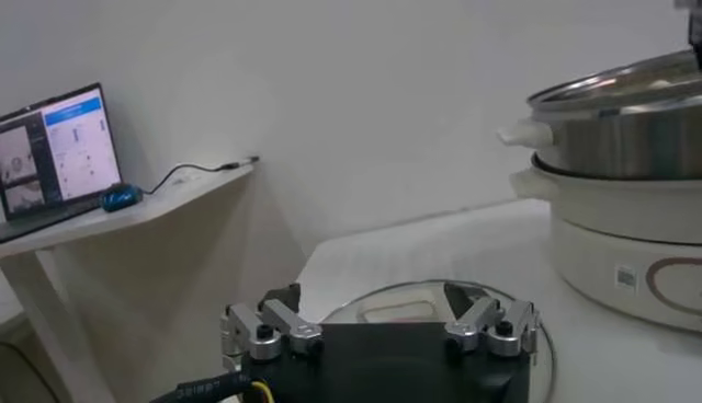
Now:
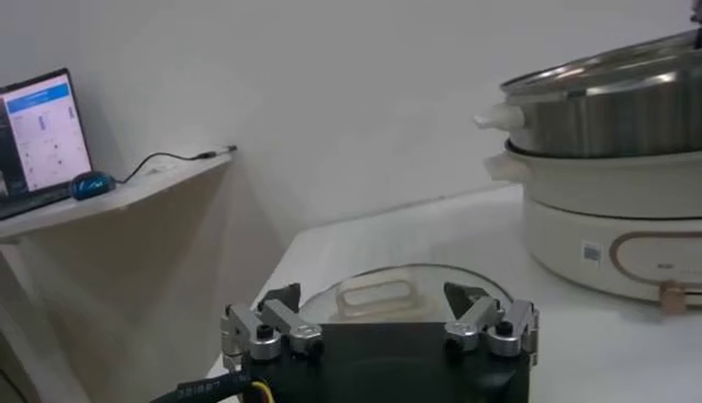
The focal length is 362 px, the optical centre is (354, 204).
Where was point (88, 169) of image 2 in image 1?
[117, 179]
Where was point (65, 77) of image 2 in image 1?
[97, 91]
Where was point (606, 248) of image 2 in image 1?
[642, 273]
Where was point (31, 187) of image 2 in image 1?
[65, 197]
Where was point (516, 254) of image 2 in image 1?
[542, 273]
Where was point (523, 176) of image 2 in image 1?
[551, 195]
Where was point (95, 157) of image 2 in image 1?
[124, 167]
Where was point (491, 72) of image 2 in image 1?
[517, 82]
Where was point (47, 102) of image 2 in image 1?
[81, 115]
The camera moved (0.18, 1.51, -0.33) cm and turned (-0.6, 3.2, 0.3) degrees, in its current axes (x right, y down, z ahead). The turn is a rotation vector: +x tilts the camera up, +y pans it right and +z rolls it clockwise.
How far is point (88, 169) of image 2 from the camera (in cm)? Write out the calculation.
Match in image 1: (117, 179)
Lens distortion: small
Without the rotation = (117, 179) rotated by (0.6, -3.2, -0.3) degrees = (87, 175)
Shift in y = 175 − 169 = 6 px, too small to triangulate
Depth by eye ≈ 76.7 cm
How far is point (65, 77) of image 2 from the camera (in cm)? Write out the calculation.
Match in image 1: (97, 91)
Lens distortion: small
Without the rotation = (97, 91) rotated by (0.6, -3.2, -0.3) degrees = (64, 83)
Shift in y = 83 − 77 = 6 px, too small to triangulate
Depth by eye ≈ 75.5 cm
